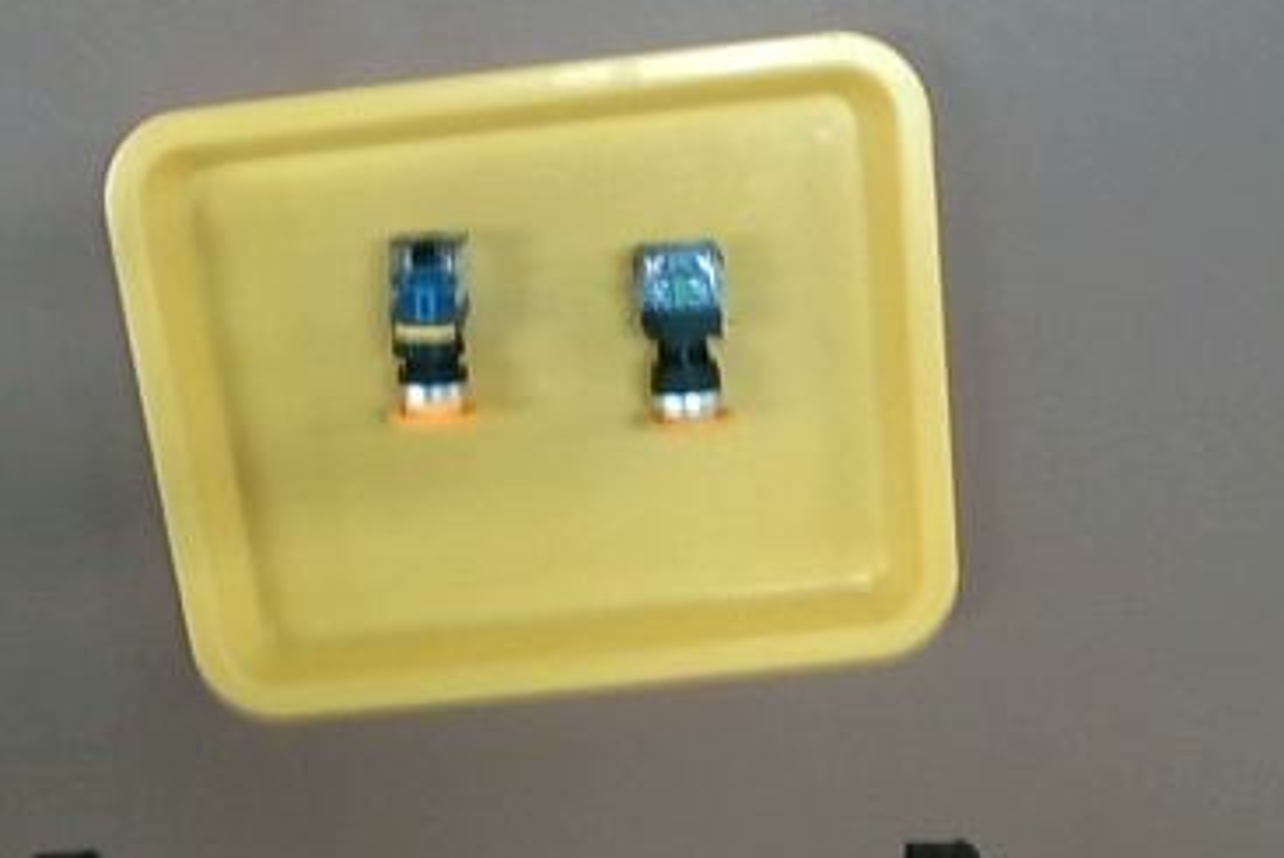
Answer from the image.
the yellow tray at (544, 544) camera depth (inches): 23.8
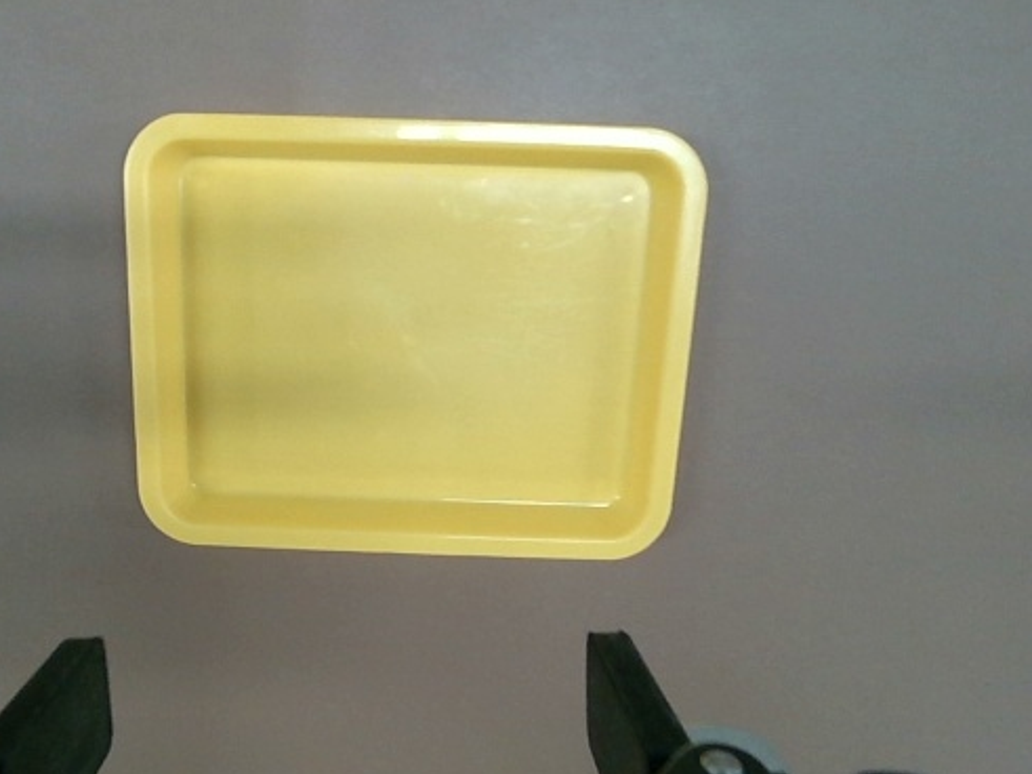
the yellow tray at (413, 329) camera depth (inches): 20.0
